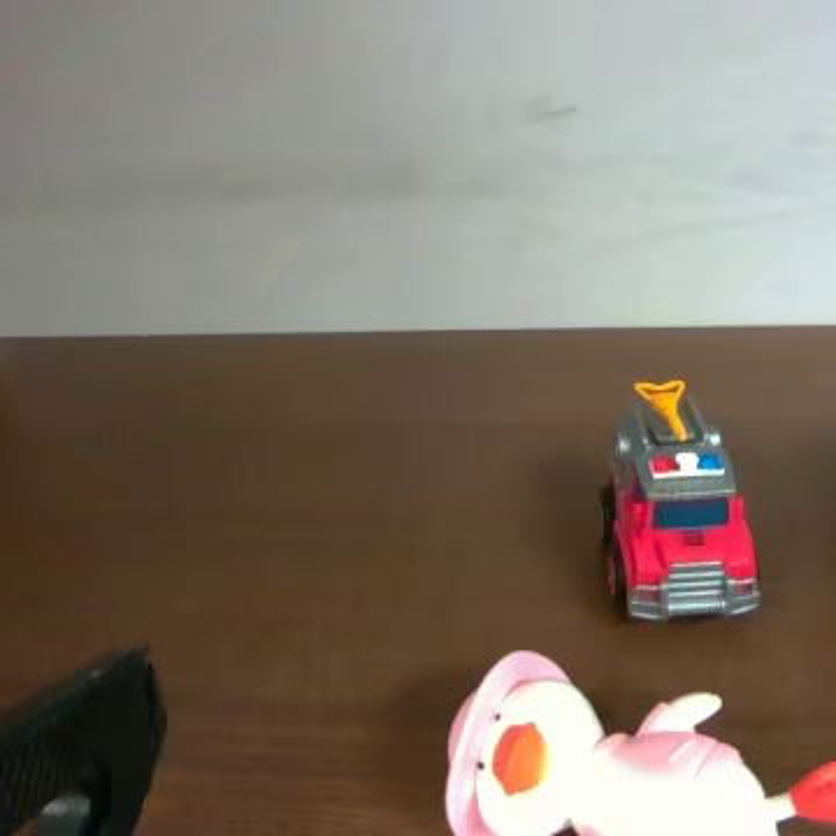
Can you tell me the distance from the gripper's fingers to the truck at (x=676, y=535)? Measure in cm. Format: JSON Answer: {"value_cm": 24.2}
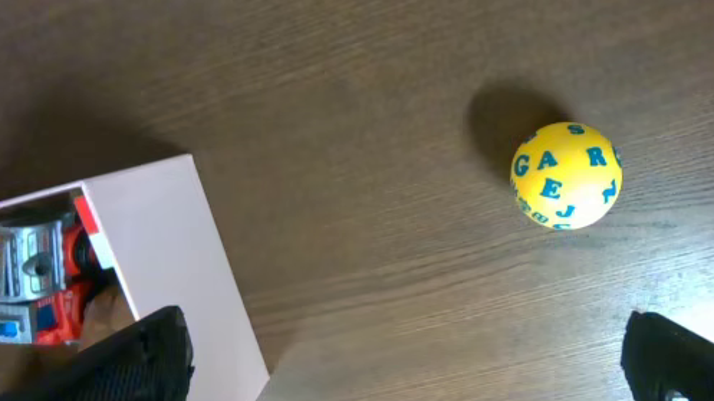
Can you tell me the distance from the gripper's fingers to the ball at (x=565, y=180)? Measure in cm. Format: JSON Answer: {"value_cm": 18.9}
